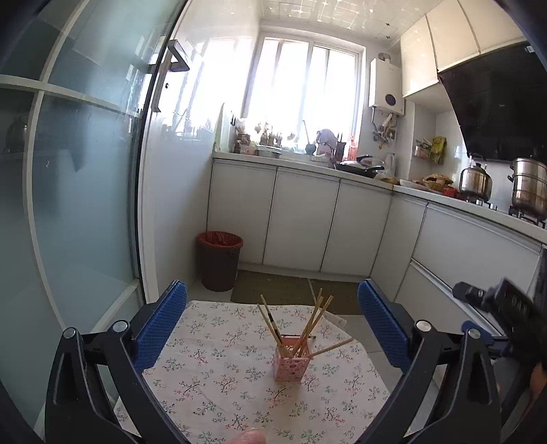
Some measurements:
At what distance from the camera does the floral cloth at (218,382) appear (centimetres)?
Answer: Roughly 37.3 cm from the viewpoint.
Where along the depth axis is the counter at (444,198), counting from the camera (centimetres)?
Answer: Roughly 73.9 cm from the viewpoint.
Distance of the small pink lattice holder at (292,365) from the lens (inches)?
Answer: It's roughly 15.4 in from the lens.
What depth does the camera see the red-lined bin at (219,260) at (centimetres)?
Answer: I'd estimate 109.2 cm.
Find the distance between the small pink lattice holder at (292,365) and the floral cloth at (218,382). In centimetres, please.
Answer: Looks like 17.6 cm.
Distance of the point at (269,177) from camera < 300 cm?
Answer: Yes
